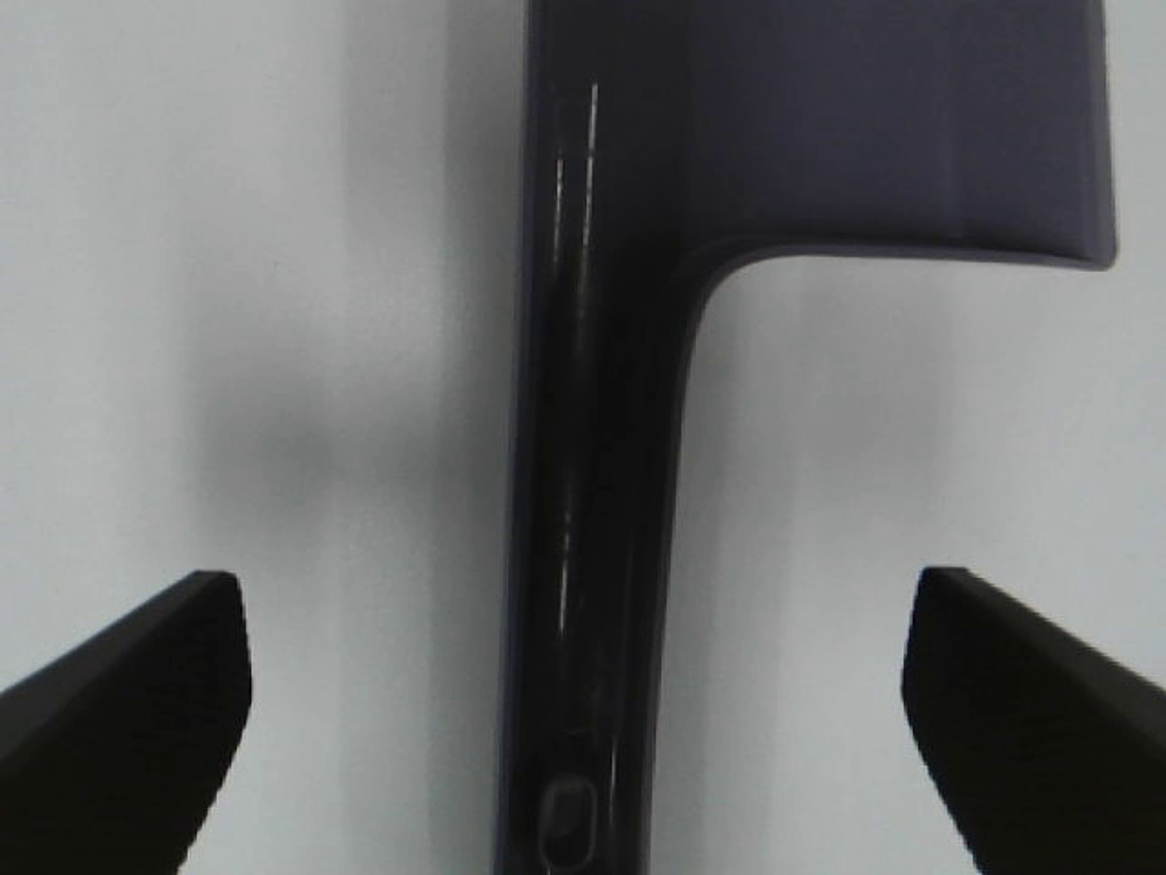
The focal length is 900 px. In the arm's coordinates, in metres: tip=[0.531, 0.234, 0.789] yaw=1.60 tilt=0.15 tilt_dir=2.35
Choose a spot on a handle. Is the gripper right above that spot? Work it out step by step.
Handle: at (593, 458)
Where the gripper would land: (538, 471)
Offset right in the image ≈ 0.011 m
Offset up in the image ≈ 0.003 m
Image right, in the arm's axes = (cos(yaw), sin(yaw)) = (cos(1.60), sin(1.60)) = (-0.029, 1.000)
Image up, in the arm's axes = (-sin(yaw), cos(yaw)) = (-1.000, -0.029)
Move = offset right · image right + offset up · image up = 0.011 · (-0.029, 1.000) + 0.003 · (-1.000, -0.029) = (-0.003, 0.011) m
Goal = tip + move = (0.531, 0.234) + (-0.003, 0.011) = (0.528, 0.245) m
Length of the move = √((-0.003)² + 0.011²) = 0.011 m
Lined up (within 0.02 m)? 0.011 < 0.02, so yes
